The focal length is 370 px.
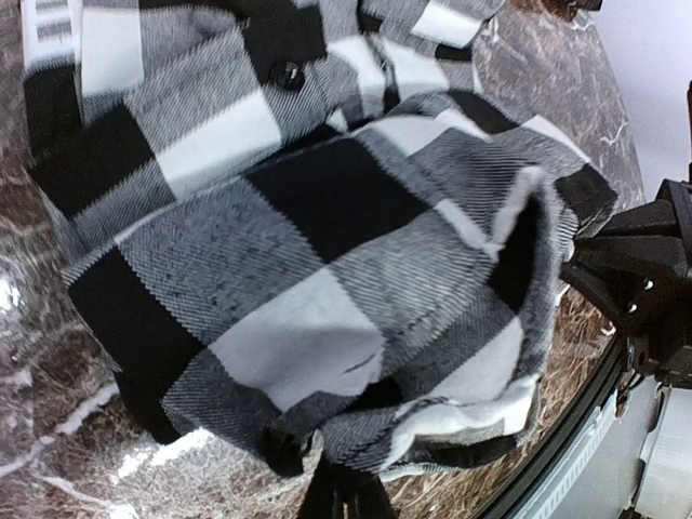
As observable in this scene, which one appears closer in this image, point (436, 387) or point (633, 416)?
point (436, 387)

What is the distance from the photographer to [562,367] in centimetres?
27.6

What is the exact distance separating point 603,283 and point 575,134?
21.4 cm

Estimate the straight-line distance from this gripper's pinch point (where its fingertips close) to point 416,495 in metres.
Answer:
0.136

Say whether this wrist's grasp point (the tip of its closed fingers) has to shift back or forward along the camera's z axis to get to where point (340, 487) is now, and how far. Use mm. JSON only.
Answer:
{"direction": "back", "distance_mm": 21}

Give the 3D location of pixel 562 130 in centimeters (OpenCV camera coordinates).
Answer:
(21.3, -12.3, 29.0)

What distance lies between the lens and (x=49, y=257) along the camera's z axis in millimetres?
105

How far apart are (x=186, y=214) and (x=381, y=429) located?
74 millimetres

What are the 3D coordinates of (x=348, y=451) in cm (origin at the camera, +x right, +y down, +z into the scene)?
(0.3, 4.5, 8.0)

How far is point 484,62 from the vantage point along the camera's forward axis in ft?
0.757

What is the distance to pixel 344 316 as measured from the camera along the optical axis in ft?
0.281

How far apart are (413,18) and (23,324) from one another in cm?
21.2

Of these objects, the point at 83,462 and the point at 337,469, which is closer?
the point at 337,469

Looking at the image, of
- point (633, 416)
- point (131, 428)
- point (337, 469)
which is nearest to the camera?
point (337, 469)

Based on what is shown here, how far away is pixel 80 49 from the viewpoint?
0.314 ft

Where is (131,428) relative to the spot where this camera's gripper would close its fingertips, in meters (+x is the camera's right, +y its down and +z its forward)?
(-0.081, 0.010, 0.025)

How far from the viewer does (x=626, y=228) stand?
0.148 meters

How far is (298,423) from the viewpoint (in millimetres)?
89

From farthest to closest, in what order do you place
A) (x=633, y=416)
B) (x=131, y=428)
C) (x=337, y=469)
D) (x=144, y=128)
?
(x=633, y=416), (x=131, y=428), (x=144, y=128), (x=337, y=469)

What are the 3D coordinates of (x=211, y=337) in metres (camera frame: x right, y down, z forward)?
(-0.031, 0.019, 0.088)

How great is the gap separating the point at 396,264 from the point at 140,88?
3.35 inches

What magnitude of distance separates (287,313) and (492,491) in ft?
0.823

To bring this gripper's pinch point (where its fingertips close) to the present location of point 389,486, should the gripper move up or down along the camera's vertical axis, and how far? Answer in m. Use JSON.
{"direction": "down", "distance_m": 0.070}

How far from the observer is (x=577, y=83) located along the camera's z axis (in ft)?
1.080

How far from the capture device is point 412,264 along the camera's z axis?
0.085 meters

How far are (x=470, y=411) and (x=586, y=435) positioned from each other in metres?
0.364

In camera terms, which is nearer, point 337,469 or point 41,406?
point 337,469
